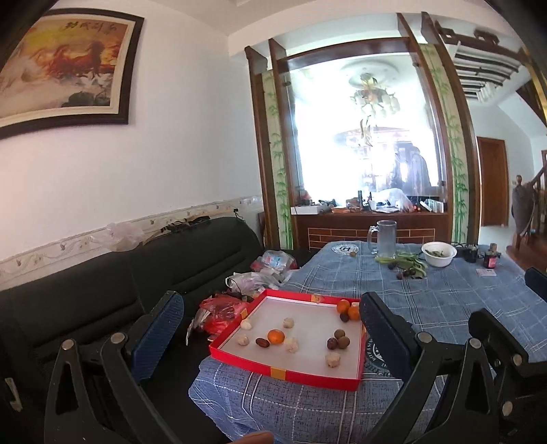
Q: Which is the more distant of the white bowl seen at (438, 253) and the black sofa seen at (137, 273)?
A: The black sofa
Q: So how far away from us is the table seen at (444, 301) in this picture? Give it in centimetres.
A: About 37.3 centimetres
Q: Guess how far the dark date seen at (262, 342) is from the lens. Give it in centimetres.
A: About 34.1 centimetres
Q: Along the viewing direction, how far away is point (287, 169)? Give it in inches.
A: About 63.1 inches
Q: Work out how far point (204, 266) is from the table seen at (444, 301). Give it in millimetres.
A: About 1099 millimetres
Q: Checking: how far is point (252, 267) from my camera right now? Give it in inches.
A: About 51.7 inches
